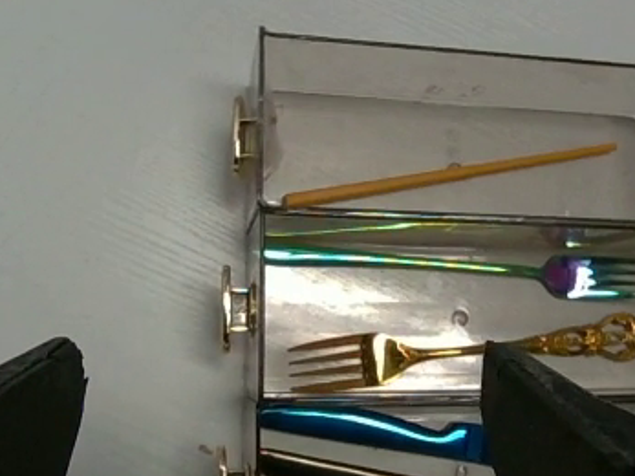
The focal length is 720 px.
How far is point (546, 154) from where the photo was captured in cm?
39.8

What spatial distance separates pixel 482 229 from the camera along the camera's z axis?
0.38 metres

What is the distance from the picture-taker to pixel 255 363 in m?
0.30

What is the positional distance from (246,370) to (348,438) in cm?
6.0

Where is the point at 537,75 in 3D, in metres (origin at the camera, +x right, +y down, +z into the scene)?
(0.108, -0.079, 0.358)

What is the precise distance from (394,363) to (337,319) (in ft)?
0.12

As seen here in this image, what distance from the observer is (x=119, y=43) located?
367 mm

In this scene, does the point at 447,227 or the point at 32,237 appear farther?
the point at 447,227

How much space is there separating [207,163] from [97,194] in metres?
0.06

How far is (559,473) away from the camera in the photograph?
0.10 metres

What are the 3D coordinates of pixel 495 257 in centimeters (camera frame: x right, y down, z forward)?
(9.4, 1.0, 38.2)

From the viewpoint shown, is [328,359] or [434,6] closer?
[328,359]

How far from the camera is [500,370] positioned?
13.3 centimetres

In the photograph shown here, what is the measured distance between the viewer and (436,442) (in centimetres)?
35.5

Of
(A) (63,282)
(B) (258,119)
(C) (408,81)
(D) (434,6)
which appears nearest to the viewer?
(B) (258,119)

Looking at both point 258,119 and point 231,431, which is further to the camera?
point 231,431

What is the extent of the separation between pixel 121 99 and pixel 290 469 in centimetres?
20.0

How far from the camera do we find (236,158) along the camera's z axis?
0.33m

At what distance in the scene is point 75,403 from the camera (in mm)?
142

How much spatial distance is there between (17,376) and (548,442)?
0.09m

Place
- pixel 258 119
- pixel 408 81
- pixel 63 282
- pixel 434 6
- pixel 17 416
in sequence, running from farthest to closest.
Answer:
1. pixel 434 6
2. pixel 408 81
3. pixel 63 282
4. pixel 258 119
5. pixel 17 416

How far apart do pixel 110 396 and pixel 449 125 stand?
223mm

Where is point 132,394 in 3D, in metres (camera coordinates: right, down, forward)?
(-0.088, 0.075, 0.337)
